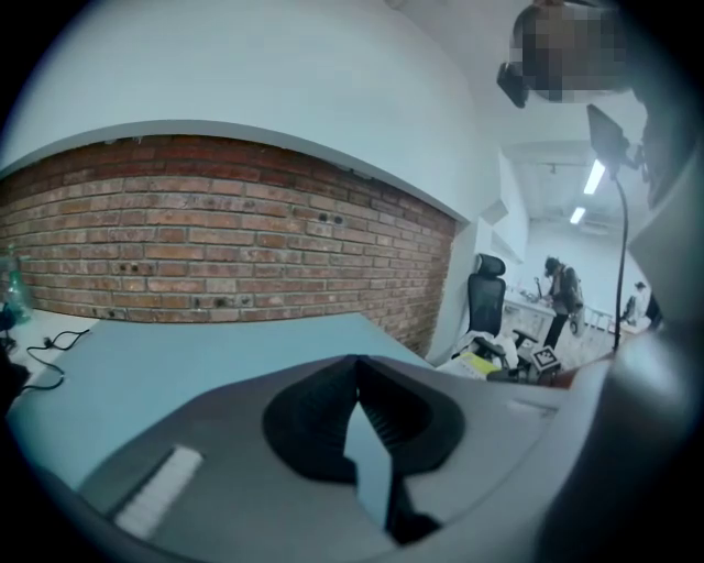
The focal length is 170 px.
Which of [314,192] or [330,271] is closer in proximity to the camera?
[314,192]

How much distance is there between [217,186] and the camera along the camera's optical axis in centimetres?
42.3

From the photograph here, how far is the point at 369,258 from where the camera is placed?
2.694ft

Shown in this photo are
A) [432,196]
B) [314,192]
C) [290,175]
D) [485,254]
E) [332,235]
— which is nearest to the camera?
[290,175]

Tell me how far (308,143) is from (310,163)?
0.415 ft

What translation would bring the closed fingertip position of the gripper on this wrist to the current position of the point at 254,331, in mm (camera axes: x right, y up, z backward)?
(-367, -148, -417)

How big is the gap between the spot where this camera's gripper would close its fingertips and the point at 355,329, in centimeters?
59.1

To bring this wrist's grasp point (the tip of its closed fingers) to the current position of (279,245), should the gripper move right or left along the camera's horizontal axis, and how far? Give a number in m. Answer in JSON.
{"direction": "left", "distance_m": 0.288}

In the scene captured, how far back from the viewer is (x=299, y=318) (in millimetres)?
686

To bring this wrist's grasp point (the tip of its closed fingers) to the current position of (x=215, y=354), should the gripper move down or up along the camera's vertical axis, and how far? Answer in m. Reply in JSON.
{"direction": "down", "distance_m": 0.172}

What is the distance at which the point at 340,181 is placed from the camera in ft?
2.152

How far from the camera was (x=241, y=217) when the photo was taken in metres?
0.493

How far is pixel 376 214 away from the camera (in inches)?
31.12

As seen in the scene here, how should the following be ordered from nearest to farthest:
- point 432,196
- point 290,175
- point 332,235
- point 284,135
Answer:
point 284,135
point 290,175
point 332,235
point 432,196

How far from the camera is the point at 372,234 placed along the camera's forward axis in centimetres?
80.2

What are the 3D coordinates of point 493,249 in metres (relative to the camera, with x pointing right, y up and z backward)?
(1.862, 0.356, -1.841)

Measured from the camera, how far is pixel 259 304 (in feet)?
1.915

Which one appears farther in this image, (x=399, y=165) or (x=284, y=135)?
(x=399, y=165)

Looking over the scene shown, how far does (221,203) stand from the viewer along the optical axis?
0.446m

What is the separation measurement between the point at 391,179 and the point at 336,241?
14.74 inches

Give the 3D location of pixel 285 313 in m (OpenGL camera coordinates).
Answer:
(-0.287, -0.160, -0.649)

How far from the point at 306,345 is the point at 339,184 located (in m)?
0.646

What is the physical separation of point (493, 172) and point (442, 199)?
2.116 ft

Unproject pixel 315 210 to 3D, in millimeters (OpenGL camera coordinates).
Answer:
(-158, 259, -628)

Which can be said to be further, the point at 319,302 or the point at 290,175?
the point at 319,302

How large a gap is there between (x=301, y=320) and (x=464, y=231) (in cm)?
132.7

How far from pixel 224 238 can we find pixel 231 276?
0.137 meters
